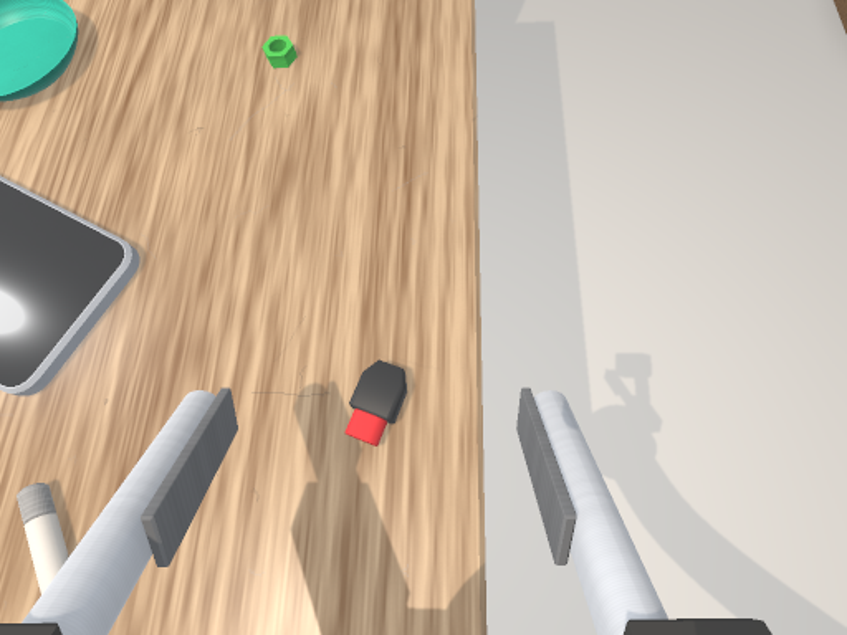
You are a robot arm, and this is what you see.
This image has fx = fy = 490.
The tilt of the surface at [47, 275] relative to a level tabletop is 0 deg.
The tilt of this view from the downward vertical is 21 deg.
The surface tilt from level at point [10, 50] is 0 deg.
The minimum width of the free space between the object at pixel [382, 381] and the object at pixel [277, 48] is 6.0 inches.
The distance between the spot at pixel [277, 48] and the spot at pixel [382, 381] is 6.8 inches.
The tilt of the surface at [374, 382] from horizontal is 2 deg.
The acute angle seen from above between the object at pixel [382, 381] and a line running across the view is 69 deg.
